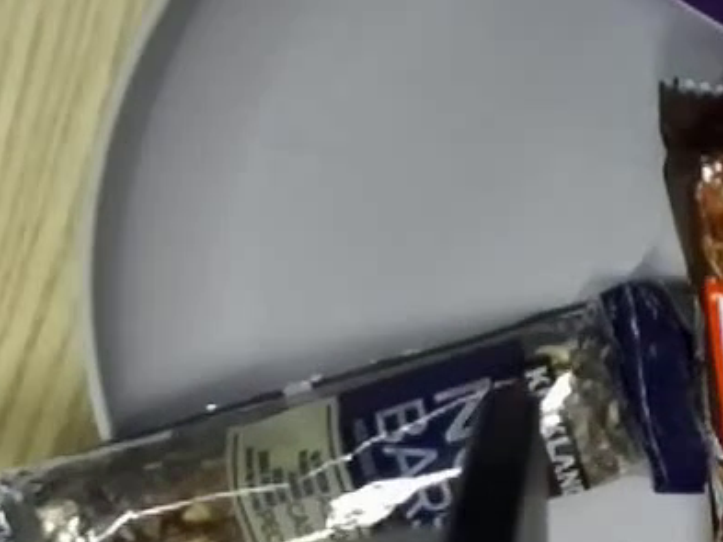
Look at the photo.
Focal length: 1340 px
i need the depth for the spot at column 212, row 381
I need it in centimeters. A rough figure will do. 30 cm
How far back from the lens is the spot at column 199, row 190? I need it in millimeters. 286 mm
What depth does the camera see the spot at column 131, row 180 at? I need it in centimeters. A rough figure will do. 28 cm
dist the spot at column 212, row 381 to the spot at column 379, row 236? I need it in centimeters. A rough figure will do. 5 cm
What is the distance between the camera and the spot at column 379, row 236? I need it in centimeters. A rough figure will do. 28 cm
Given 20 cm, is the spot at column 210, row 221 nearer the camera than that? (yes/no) No
